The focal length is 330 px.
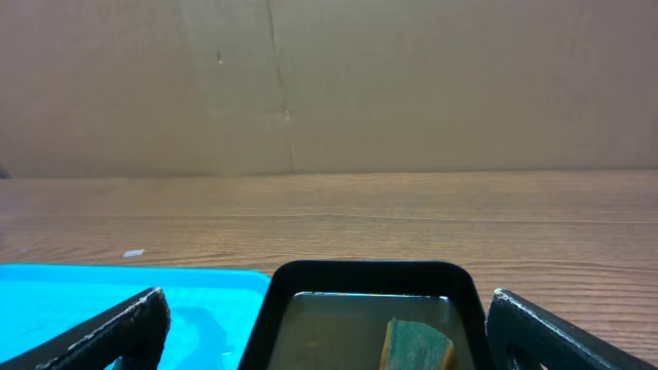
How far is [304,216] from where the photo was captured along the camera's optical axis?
1.662 ft

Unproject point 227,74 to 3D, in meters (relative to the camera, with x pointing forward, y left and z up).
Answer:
(0.586, 0.173, 0.193)

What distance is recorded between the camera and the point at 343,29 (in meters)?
0.527

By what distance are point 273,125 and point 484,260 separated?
41.7cm

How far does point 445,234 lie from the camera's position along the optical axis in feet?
1.424

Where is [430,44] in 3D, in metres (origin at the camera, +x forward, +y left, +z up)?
(0.520, -0.163, 0.218)

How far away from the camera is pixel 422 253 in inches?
15.86

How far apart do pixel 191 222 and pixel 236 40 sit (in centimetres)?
30.9

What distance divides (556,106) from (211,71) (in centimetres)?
58.4

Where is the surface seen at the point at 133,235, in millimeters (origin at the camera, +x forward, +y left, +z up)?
(497, 289, -78)

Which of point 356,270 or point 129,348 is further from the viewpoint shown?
point 356,270

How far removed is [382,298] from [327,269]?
63mm

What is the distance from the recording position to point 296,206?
0.540 meters

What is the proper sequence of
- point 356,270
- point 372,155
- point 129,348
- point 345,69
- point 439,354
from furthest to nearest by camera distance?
point 372,155, point 345,69, point 356,270, point 439,354, point 129,348

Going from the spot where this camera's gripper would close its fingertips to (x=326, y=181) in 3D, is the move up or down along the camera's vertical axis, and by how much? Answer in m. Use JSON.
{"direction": "up", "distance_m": 0.039}

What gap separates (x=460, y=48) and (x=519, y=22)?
0.088 meters

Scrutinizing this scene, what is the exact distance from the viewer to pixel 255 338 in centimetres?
27.4

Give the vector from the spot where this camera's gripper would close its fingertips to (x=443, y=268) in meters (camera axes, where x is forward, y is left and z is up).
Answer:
(0.224, -0.113, -0.047)

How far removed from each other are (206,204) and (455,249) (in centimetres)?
40.3

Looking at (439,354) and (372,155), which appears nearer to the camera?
(439,354)

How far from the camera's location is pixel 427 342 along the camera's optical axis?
0.253m

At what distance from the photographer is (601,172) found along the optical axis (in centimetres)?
55.0

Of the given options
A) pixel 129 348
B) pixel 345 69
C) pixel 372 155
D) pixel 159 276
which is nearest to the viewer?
pixel 129 348

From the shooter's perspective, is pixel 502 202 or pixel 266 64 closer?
pixel 502 202

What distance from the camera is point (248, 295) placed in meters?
0.358

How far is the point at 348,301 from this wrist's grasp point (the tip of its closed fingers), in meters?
0.258

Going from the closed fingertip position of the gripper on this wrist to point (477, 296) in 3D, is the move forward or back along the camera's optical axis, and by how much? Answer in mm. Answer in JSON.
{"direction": "forward", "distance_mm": 187}
